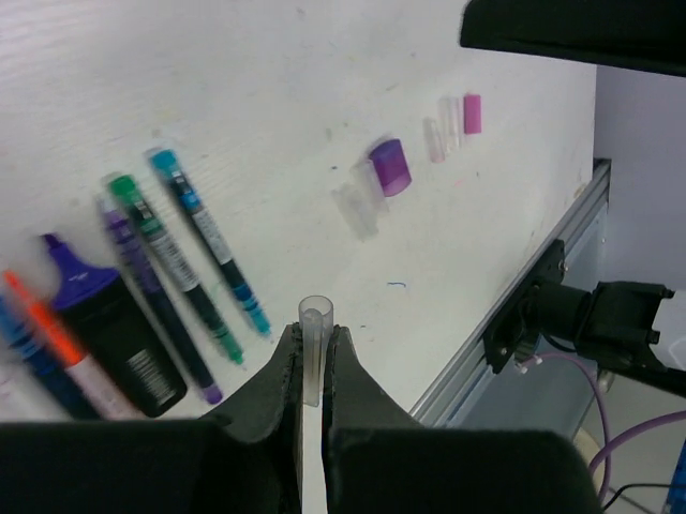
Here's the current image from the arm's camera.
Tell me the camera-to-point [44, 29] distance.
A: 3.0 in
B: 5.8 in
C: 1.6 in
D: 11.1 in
B
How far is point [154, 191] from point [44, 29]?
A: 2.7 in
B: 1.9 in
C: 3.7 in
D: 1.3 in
A
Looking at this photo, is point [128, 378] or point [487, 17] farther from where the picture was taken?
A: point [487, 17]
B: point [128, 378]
B
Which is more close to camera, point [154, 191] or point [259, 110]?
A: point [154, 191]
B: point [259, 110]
A
